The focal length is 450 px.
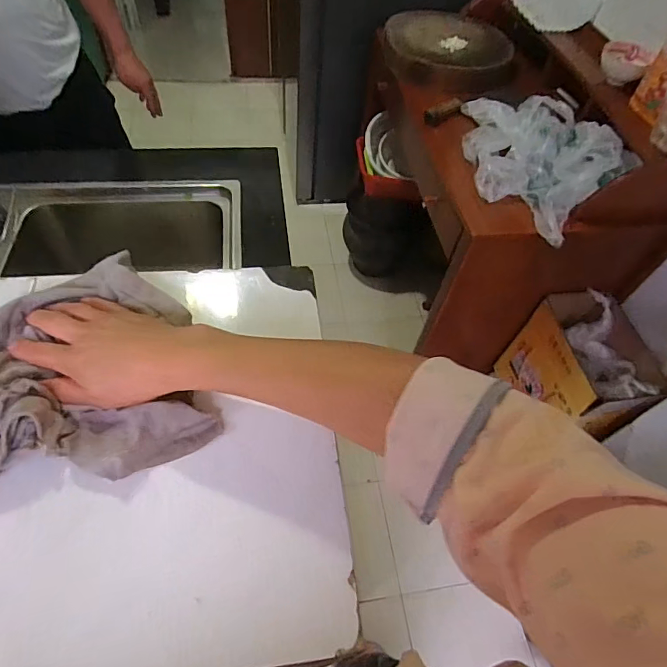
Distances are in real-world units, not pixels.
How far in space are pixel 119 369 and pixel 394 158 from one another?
1.383 meters

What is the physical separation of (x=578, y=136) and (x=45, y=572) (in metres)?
1.105

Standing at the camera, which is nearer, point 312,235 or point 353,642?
point 353,642

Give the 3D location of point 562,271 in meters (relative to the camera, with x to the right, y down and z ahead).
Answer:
(0.541, -0.145, 1.062)

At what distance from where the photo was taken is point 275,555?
29.3cm

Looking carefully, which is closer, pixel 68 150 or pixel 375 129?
pixel 68 150

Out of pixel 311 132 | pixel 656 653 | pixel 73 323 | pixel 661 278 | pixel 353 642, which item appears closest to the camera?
pixel 656 653

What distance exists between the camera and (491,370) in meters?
1.279

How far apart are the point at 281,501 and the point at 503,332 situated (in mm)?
1014

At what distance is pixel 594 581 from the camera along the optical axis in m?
0.183

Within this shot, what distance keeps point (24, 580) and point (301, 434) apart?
0.191 metres

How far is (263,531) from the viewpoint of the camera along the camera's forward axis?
30.0 centimetres

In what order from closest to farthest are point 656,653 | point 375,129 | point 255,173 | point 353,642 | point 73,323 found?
point 656,653 < point 353,642 < point 73,323 < point 255,173 < point 375,129

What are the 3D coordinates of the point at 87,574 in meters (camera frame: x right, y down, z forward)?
(-0.152, 0.148, 0.277)

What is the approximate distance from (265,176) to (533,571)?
2.858 ft

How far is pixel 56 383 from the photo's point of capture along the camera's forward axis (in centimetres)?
32.6

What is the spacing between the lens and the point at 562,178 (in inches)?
36.07

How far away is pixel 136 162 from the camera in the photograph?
1249 millimetres

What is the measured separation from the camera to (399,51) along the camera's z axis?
3.894 ft

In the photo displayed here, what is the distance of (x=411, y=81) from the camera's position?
4.024 ft

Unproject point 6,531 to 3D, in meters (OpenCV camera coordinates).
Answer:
(-0.208, 0.126, 0.286)

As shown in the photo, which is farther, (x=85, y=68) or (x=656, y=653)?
(x=85, y=68)

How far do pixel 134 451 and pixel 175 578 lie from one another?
85mm
